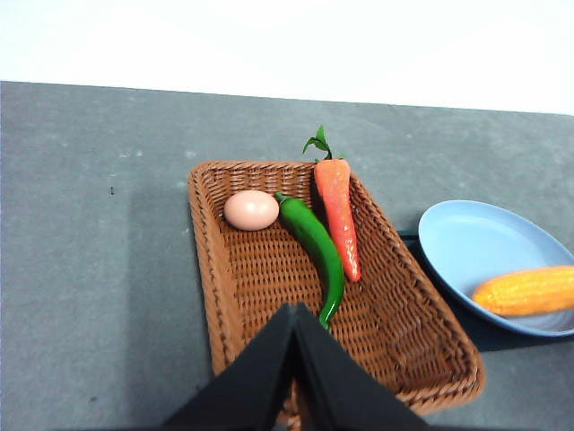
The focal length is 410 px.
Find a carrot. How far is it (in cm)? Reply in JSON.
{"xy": [338, 213], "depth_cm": 43.5}
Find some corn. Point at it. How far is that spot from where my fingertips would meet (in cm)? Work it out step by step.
Where the fingertips would meet: at (297, 313), depth ≈ 12.3 cm
Corn: at (527, 290), depth ≈ 42.5 cm
Forward = object depth - fingertip depth = 42.5 - 12.3 = 30.2 cm
Right of the fingertips ≈ 24.2 cm
Down from the fingertips ≈ 4.8 cm
Straight-line distance = √(forward² + right² + down²) = √(30.2² + 24.2² + 4.8²) = 39.0 cm
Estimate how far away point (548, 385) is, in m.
0.379
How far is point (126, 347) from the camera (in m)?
0.334
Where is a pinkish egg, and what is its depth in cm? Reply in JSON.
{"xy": [251, 209], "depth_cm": 42.7}
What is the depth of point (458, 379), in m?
0.302
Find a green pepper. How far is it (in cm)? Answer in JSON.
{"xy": [315, 242], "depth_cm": 41.8}
